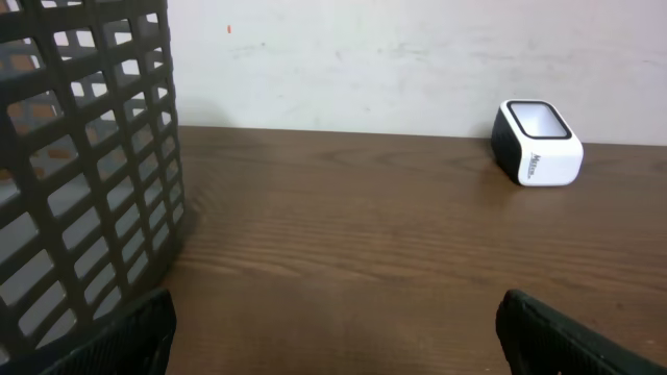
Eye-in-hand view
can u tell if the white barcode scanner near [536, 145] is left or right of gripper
right
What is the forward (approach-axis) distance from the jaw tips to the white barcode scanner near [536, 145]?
35.1 cm
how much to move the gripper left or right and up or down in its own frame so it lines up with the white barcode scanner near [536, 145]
right 26.2 cm and down 7.1 cm
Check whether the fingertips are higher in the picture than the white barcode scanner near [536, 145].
no
